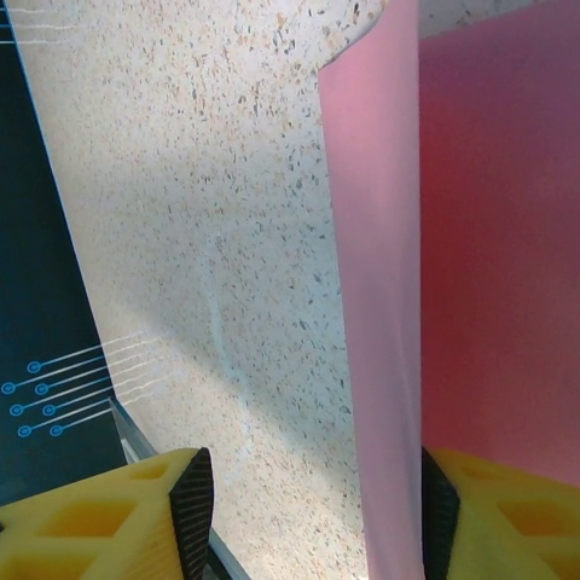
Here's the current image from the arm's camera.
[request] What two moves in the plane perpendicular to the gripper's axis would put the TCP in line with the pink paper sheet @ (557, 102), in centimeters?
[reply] right by 4.8 cm and up by 6.5 cm
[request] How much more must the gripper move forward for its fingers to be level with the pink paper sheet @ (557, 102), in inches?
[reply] 1.3 in
